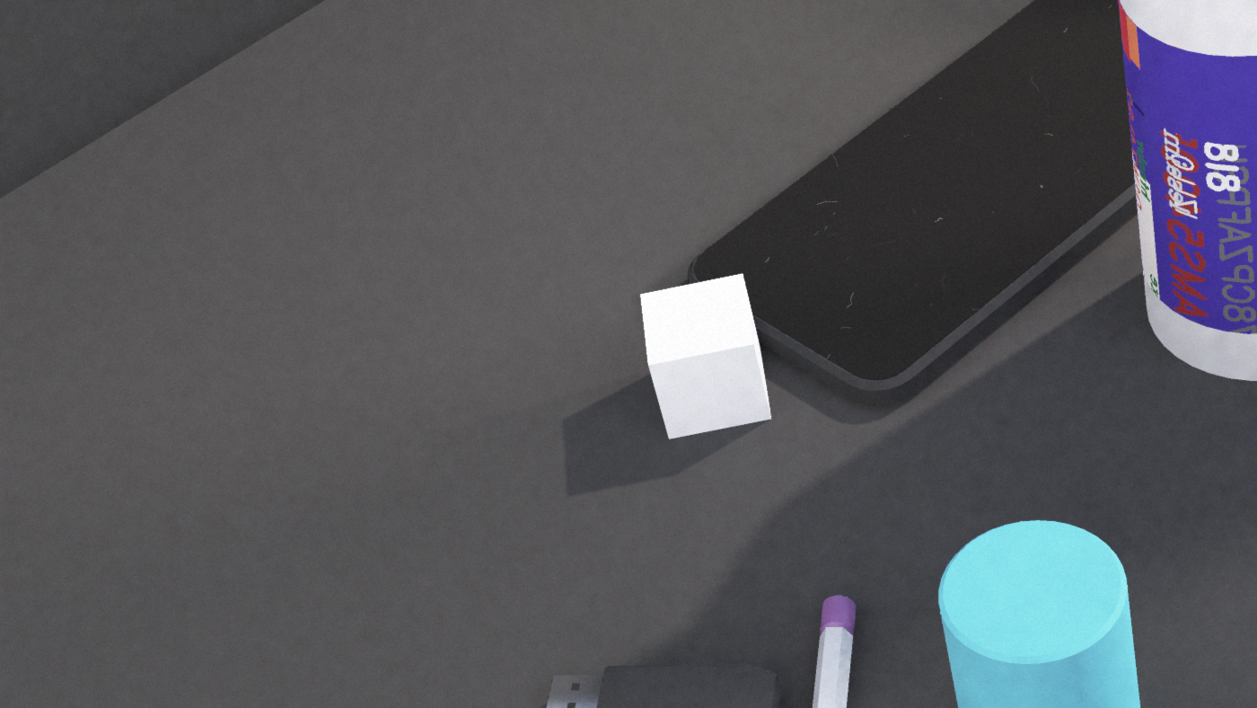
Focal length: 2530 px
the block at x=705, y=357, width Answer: 26 mm
